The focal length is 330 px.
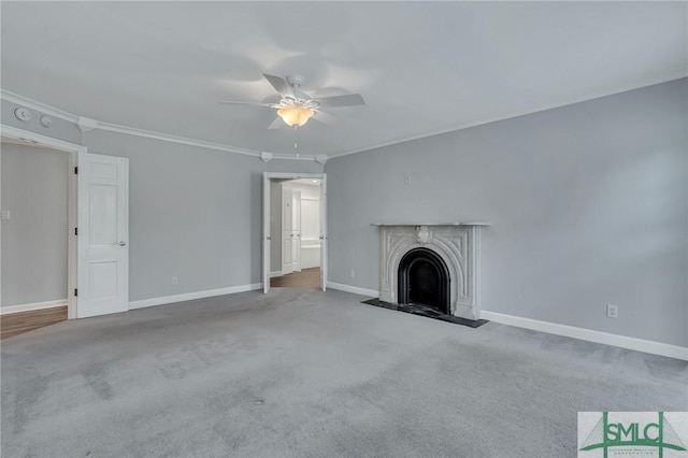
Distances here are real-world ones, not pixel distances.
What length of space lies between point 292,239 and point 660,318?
6931 millimetres

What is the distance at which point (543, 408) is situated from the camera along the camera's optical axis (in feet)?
6.91

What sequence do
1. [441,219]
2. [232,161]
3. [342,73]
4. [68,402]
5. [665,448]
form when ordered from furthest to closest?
[232,161]
[441,219]
[342,73]
[68,402]
[665,448]

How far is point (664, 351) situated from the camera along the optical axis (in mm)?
2945

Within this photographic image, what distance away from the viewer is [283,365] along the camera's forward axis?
2.74m

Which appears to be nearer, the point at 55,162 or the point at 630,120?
the point at 630,120

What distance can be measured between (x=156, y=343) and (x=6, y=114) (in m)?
2.75

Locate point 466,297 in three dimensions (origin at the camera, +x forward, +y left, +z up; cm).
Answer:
(418, -157, -88)

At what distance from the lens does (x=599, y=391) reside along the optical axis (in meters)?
2.31

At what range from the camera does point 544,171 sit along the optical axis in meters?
3.64

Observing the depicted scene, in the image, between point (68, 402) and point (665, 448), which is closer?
point (665, 448)

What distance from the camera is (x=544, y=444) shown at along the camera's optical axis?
1762mm

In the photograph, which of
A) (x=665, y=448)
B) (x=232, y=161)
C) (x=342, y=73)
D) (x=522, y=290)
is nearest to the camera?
(x=665, y=448)

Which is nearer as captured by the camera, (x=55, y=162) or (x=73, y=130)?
(x=73, y=130)

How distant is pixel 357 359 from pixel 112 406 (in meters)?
1.79

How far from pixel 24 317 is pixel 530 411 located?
18.9 feet

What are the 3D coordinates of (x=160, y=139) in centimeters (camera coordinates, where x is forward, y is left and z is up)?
(475, 268, 131)

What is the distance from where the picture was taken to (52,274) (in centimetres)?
480

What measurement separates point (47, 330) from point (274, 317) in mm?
2495

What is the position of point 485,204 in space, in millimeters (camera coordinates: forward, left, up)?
(4137, -1798, 308)

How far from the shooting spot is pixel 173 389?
2320 mm

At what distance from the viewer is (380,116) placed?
3.95 m

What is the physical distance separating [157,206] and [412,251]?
3782 millimetres
